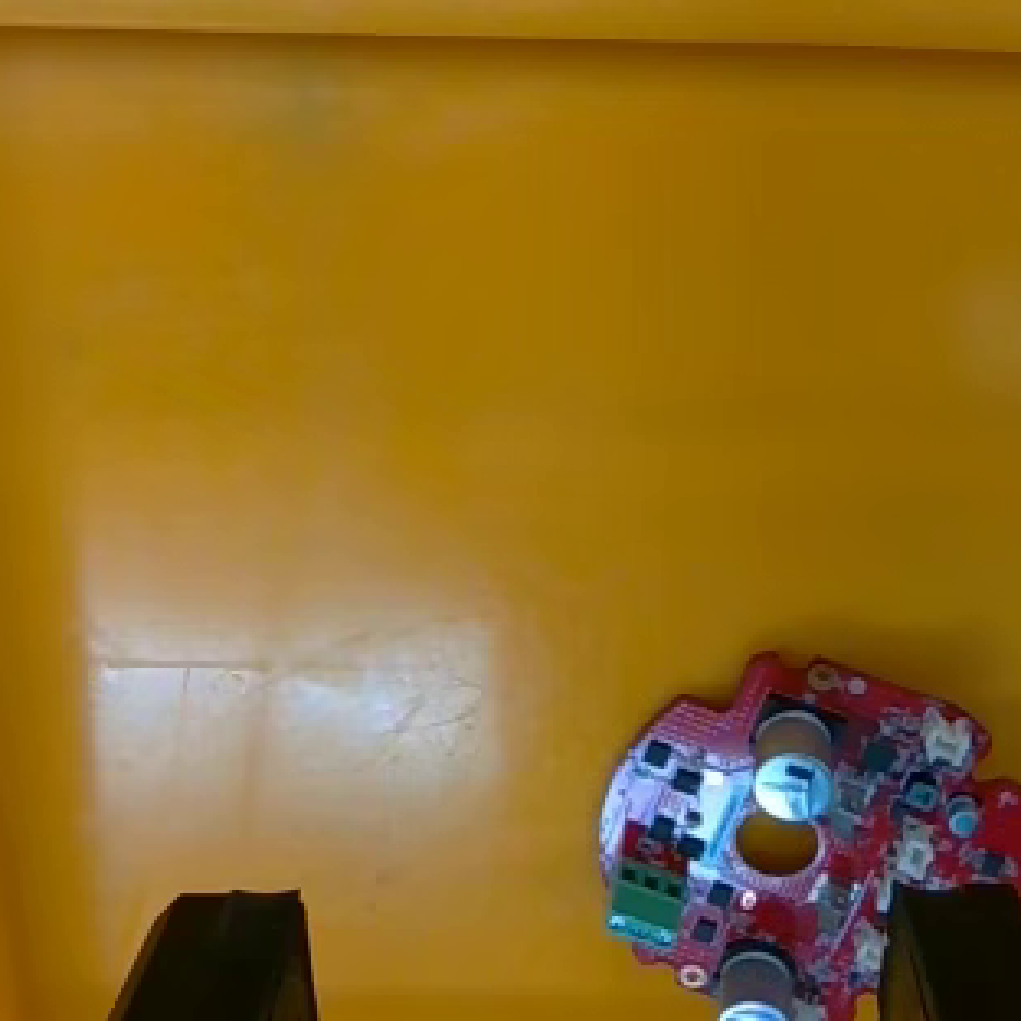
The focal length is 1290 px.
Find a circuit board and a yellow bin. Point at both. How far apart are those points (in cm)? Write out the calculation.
Circuit board: pixel (688, 859), depth: about 26.2 cm
Yellow bin: pixel (417, 86), depth: about 21.7 cm
Gap across the image: about 15.7 cm
Depth gap = 26.2 - 21.7 = 4.5 cm
Total distance = sqrt(gap across the image^2 + depth gap^2) = sqrt(15.7^2 + 4.5^2) = 16.3 cm
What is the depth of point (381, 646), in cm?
25.7
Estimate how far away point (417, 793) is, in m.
0.270
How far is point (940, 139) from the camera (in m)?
0.223
